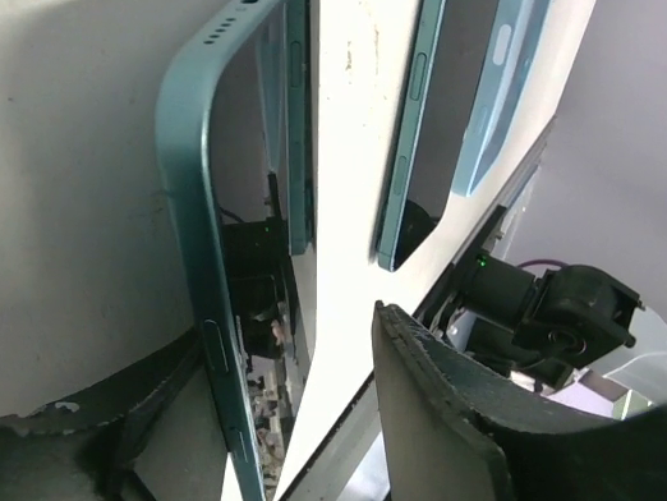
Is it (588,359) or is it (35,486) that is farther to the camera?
(588,359)

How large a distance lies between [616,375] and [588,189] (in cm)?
37.0

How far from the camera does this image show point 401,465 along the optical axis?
0.351 ft

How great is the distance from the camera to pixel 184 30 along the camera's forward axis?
3.15 inches

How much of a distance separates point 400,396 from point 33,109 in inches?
3.37

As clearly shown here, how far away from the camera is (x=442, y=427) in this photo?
0.247 ft

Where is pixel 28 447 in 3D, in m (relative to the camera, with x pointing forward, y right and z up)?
(0.043, -0.027, -0.018)

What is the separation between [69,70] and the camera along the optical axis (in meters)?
0.069

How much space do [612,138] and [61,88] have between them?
754 mm

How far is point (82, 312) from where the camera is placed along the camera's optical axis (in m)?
0.089

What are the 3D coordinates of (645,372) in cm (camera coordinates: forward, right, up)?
(43.9, 26.7, -10.5)

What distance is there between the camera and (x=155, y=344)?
11.3 centimetres

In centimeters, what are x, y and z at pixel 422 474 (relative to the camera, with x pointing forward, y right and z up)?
(8.9, 1.6, -4.0)

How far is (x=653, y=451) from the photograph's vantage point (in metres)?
0.036

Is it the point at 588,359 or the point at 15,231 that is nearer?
the point at 15,231

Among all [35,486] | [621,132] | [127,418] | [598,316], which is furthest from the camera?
[621,132]

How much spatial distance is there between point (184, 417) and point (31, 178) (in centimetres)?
4.6

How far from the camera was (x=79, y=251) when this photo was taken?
0.272ft

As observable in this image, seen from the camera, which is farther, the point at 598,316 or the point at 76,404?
the point at 598,316

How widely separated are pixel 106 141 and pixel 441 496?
3.02 inches

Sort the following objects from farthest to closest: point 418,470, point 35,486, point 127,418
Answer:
point 418,470, point 127,418, point 35,486

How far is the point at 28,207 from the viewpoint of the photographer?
0.233 feet
